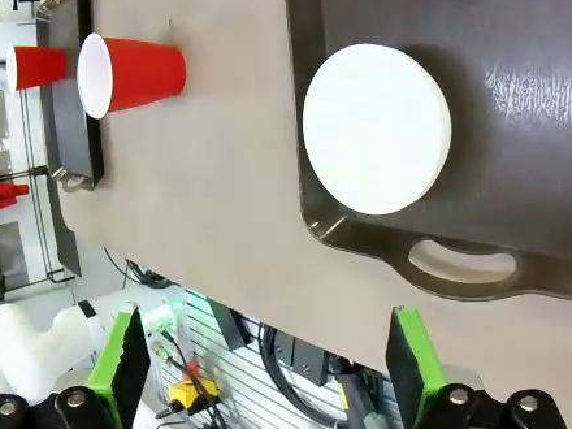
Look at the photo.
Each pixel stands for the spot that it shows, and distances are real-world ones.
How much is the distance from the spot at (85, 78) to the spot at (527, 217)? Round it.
19 inches.
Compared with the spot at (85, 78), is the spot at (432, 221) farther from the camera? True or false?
False.
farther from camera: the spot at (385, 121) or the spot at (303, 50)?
The spot at (303, 50).
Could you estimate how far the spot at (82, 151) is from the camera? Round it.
32 inches.
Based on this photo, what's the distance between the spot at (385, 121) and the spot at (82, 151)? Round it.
27 inches.
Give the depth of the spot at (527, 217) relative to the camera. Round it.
11 inches.
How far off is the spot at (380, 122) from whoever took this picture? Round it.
12 inches.
